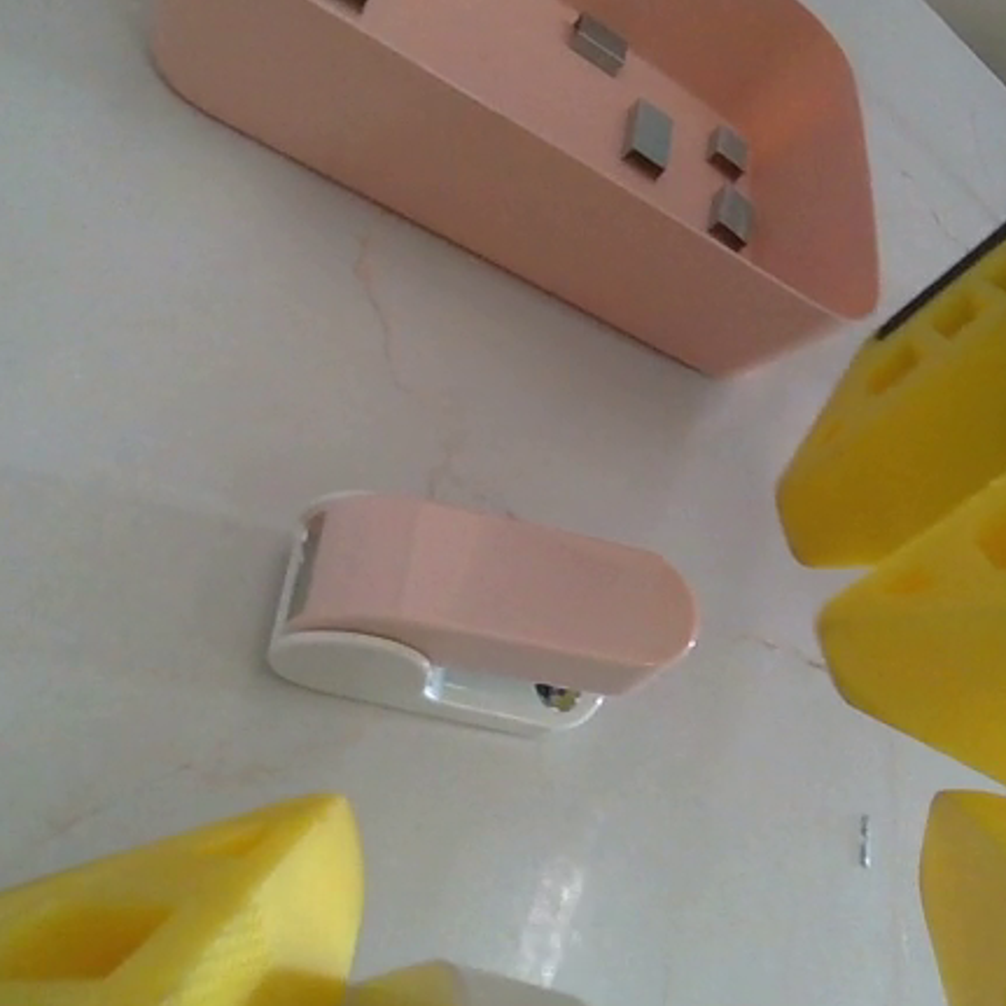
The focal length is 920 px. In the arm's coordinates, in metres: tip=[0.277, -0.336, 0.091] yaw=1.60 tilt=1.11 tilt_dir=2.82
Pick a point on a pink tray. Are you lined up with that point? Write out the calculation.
Pink tray: at (580, 197)
Where the gripper would land, going straight down: (372, 920)
Gap right in the picture ≈ 0.011 m
Gap up in the picture ≈ 0.140 m
Picture right, in the arm's axes = (cos(yaw), sin(yaw)) = (cos(1.60), sin(1.60)) = (-0.029, 1.000)
Picture up, in the arm's axes = (-sin(yaw), cos(yaw)) = (-1.000, -0.029)
Move = gap right × picture right + gap up × picture up = 0.011 × (-0.029, 1.000) + 0.140 × (-1.000, -0.029) = (-0.140, 0.007) m
New position = tip + move = (0.277, -0.336) + (-0.140, 0.007) = (0.137, -0.329) m
Distance to move = √((-0.140)² + 0.007²) = 0.140 m
Lined up (within 0.02 m)? 0.140 ≥ 0.02, so no
